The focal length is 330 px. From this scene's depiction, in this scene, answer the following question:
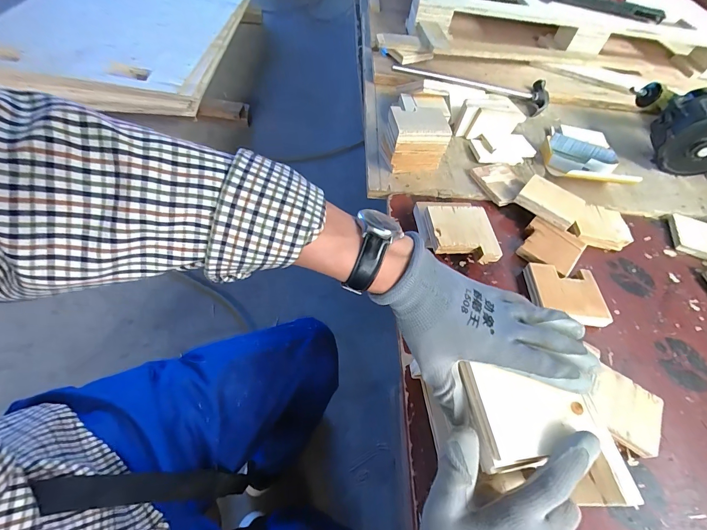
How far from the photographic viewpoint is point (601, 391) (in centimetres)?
37.0

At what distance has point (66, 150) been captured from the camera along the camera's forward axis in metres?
0.18

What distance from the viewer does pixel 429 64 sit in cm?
76.6

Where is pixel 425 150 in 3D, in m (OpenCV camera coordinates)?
(0.121, -0.190, 0.553)

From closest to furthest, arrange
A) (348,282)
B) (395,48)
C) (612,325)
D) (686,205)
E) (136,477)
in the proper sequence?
(348,282)
(136,477)
(612,325)
(686,205)
(395,48)

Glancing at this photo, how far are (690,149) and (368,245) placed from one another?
73.6cm

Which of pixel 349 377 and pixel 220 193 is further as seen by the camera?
pixel 349 377

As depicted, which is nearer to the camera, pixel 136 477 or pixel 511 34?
pixel 136 477

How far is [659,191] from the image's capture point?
61.7 cm

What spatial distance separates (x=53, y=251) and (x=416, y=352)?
262 millimetres

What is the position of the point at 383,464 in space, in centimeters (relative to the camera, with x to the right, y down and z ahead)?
(8.1, 53.1, 88.9)

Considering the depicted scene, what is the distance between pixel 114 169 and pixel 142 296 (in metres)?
0.99

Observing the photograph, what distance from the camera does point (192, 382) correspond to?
45.3cm

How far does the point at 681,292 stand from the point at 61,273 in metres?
0.72

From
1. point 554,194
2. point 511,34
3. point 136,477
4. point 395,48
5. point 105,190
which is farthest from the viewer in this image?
point 511,34

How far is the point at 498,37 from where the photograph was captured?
2.943 ft

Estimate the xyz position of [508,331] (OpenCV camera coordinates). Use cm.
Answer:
(13.5, 5.8, 28.8)

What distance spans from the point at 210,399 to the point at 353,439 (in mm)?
590

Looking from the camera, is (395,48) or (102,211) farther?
(395,48)

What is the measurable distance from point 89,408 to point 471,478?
0.43 meters

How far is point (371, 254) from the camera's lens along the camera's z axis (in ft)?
0.84

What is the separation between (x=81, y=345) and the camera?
953mm

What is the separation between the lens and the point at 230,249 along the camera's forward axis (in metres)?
0.23
